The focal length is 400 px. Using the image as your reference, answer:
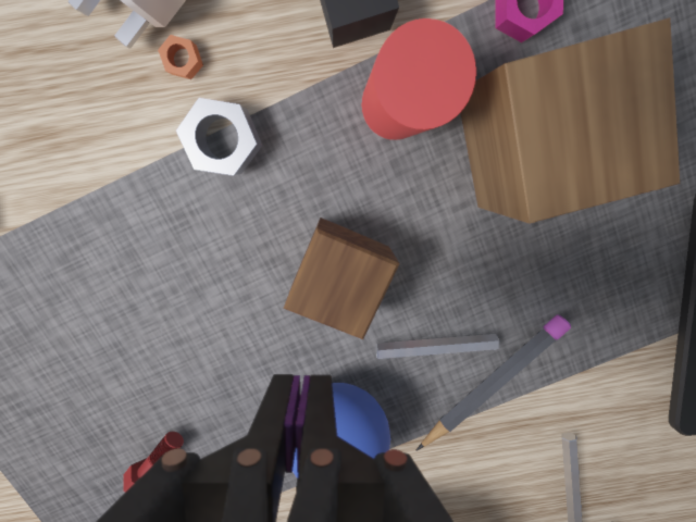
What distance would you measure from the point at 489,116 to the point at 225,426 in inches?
8.79

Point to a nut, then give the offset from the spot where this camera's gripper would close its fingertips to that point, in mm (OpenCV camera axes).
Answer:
(198, 134), offset (-58, -101, 72)

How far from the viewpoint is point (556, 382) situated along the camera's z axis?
9.50 inches

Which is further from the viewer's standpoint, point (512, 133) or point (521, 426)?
point (521, 426)

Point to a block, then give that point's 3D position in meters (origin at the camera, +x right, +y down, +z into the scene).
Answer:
[342,278], at (-0.003, 0.008, 0.180)

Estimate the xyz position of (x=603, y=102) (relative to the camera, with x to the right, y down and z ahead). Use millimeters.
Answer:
(94, -58, 146)

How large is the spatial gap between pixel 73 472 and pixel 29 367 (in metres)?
0.074

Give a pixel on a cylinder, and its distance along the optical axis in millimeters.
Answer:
(419, 79), 135 millimeters

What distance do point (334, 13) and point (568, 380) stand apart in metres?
0.237

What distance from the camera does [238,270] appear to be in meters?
0.219

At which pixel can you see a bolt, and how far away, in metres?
[144,464], 0.233 metres

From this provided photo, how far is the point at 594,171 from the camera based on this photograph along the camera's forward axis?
152mm

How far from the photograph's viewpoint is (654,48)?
14.2 cm

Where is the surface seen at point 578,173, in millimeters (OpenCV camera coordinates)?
(88, -34, 152)

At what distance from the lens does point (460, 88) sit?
0.446 ft

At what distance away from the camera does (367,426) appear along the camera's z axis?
0.194 meters

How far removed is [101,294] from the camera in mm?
220

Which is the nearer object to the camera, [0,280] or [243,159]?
[243,159]

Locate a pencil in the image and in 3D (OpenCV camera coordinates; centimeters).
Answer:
(498, 378), at (8.7, 6.8, 22.9)

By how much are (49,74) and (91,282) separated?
0.346 ft

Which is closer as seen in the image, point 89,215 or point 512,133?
point 512,133

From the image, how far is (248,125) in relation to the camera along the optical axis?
18.5 centimetres
